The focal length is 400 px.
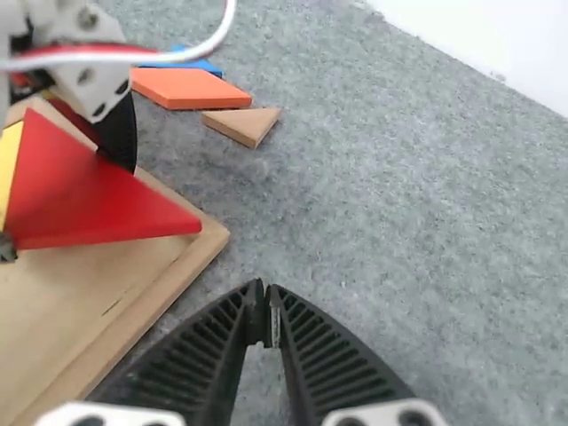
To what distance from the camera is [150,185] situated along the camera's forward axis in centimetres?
19.0

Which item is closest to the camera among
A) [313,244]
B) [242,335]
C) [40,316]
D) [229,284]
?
[242,335]

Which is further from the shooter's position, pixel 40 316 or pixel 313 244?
pixel 313 244

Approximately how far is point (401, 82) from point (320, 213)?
0.142 m

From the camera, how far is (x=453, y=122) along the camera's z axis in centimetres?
27.9

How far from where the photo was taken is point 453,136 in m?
0.270

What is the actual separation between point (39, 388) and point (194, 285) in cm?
6.3

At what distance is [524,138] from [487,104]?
37 millimetres

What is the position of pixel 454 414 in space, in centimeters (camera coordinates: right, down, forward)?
(6.8, 8.4, 16.9)

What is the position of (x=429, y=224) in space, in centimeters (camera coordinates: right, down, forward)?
(7.6, 0.6, 22.2)

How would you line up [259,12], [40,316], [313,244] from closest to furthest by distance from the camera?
1. [40,316]
2. [313,244]
3. [259,12]

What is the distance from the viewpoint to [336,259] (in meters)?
0.194

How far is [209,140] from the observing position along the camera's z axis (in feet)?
0.707

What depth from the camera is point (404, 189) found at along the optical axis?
0.231 m

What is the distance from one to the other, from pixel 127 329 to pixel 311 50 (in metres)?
0.225

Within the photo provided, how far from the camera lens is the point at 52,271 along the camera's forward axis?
0.158 meters

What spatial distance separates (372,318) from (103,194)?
4.97 inches

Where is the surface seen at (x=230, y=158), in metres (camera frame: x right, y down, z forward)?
(-0.033, -0.029, 0.212)

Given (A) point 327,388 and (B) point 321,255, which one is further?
(B) point 321,255

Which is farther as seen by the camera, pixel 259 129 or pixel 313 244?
pixel 259 129

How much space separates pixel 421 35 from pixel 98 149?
291mm

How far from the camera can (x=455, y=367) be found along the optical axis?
0.180 meters

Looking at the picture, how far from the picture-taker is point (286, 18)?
0.305m
